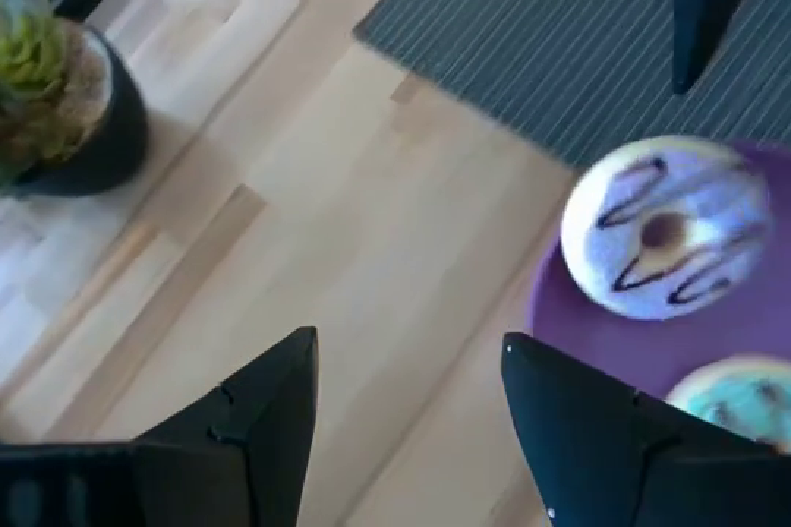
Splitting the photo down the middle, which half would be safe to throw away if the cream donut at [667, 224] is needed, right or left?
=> left
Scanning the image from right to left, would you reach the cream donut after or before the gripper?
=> before
